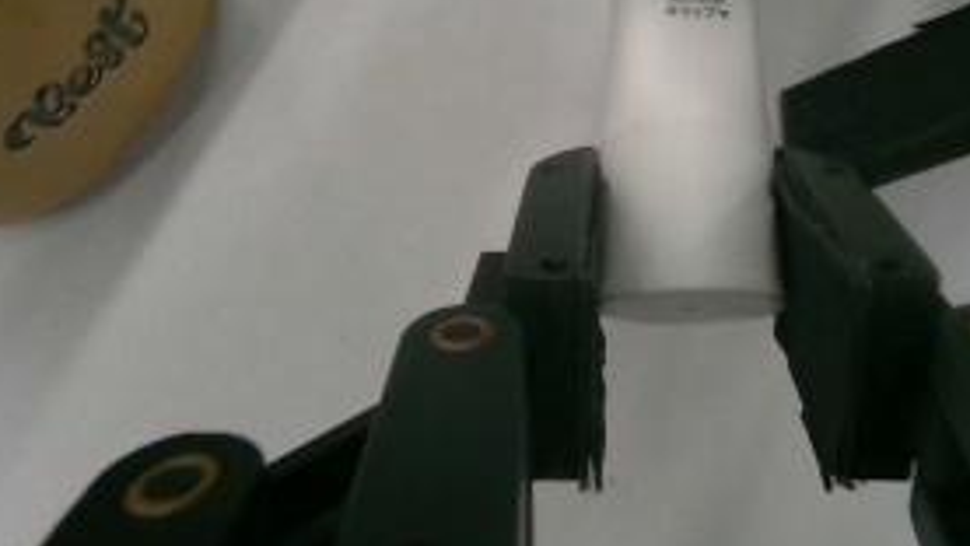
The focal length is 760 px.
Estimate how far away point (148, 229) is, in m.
0.16
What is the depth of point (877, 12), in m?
0.19
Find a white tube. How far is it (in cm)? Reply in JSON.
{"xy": [684, 138], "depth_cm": 8.2}
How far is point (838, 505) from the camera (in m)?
0.17
